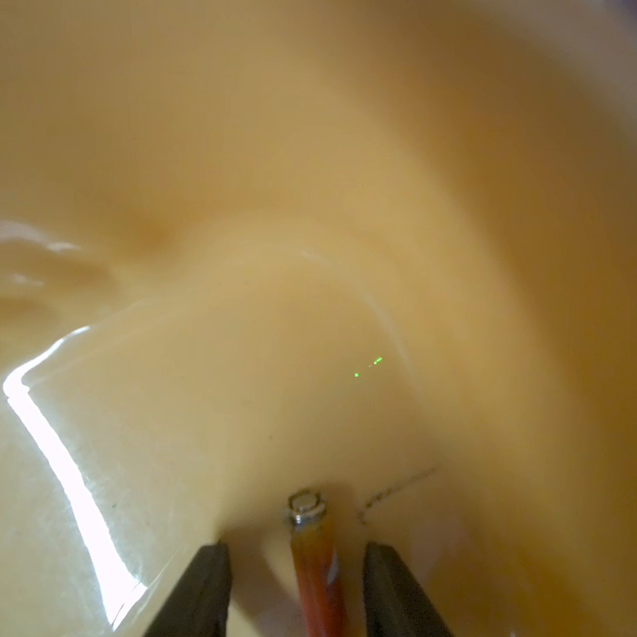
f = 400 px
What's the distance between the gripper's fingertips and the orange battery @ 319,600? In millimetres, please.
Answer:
7
